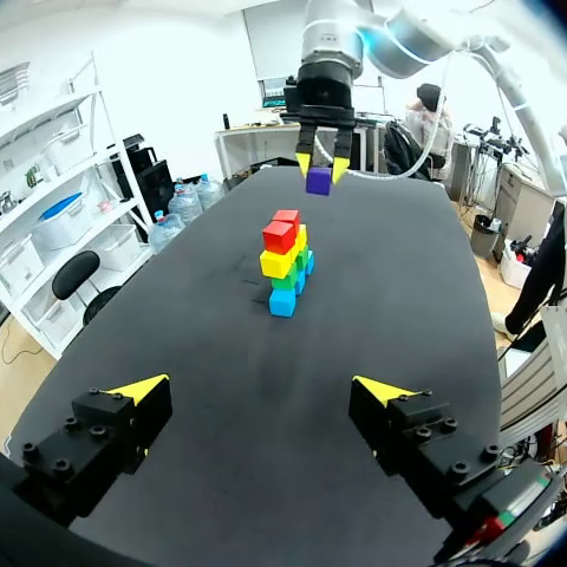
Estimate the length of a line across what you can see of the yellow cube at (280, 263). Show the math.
Actual span ≈ 4.1 cm
Edges: (261, 265), (292, 263)
Apparent span = sqrt((292 - 261)^2 + (265 - 263)^2) = 31 px
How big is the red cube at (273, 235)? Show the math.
Actual span ≈ 4.3 cm
Edges: (262, 233), (294, 241)
Apparent span = sqrt((294 - 262)^2 + (241 - 233)^2) = 33 px
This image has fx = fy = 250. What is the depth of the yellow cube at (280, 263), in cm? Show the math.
Distance = focal length * actual span / apparent span = 250 * 4.1 / 31 = 33.1 cm
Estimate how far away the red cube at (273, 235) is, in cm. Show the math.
Distance = focal length * actual span / apparent span = 250 * 4.3 / 33 = 32.6 cm
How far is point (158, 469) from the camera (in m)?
0.214
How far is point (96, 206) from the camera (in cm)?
161.5
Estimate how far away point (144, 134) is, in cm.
184.9
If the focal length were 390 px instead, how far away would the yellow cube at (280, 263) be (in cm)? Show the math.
Distance = focal length * actual span / apparent span = 390 * 4.1 / 31 = 51.6 cm
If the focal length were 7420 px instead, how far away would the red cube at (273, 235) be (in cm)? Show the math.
Distance = focal length * actual span / apparent span = 7420 * 4.3 / 33 = 966.8 cm
